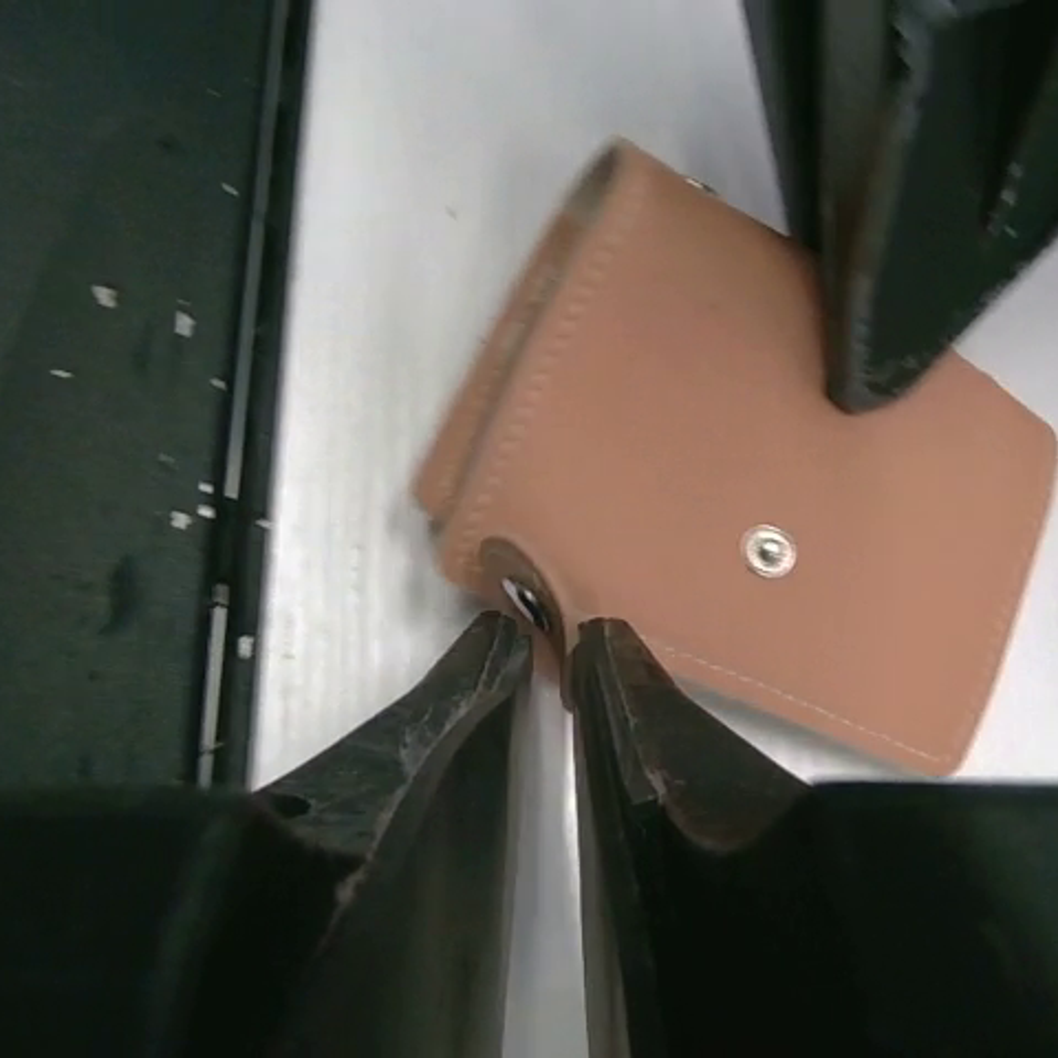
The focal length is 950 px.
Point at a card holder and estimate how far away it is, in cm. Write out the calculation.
Location: (655, 490)
Opposite edges: (491, 336), (1003, 644)
Apparent span = sqrt((1003 - 491)^2 + (644 - 336)^2) = 598 px
Real span: about 10.7 cm
Distance from the camera = focal length * real span / apparent span = 950 * 10.7 / 598 = 17.0 cm
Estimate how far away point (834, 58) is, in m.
0.135
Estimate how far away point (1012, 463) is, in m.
0.176
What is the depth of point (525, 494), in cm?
15.8
